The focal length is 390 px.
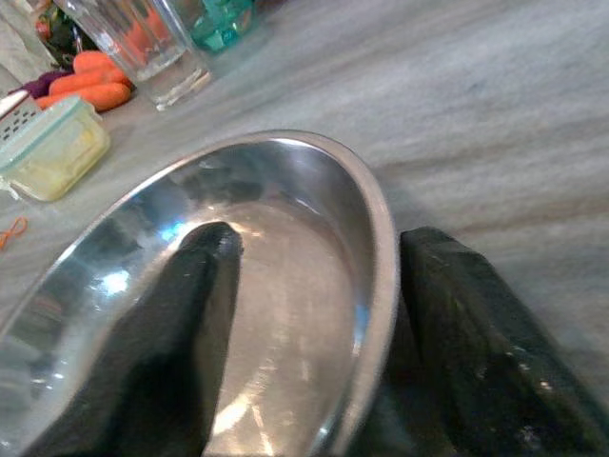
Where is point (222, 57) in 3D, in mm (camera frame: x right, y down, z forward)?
(-71, -142, 328)

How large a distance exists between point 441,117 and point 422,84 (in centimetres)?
2.8

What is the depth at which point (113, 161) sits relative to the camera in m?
0.305

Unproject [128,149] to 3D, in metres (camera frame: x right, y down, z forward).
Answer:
(-0.139, -0.059, 0.304)

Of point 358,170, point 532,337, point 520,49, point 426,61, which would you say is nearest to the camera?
point 532,337

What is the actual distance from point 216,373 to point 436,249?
55mm

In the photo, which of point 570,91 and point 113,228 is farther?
point 113,228

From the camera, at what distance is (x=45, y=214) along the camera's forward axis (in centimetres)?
29.7

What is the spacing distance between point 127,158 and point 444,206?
25.4 cm

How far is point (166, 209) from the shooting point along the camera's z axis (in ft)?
0.636

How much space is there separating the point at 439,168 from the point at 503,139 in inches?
0.81

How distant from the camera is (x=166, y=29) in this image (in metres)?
0.303

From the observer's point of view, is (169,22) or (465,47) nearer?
(465,47)

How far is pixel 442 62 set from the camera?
16.3 cm

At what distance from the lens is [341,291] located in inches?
4.91

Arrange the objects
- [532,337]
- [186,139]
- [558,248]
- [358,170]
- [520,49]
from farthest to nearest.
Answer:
[186,139] → [520,49] → [358,170] → [558,248] → [532,337]

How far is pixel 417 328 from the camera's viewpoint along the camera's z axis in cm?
8.7

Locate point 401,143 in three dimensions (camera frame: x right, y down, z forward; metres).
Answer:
(0.035, -0.029, 0.140)

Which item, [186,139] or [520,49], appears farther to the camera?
[186,139]

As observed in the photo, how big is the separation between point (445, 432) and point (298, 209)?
104 mm

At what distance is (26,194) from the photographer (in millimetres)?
309

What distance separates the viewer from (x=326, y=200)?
5.65 inches

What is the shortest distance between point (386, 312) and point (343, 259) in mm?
61
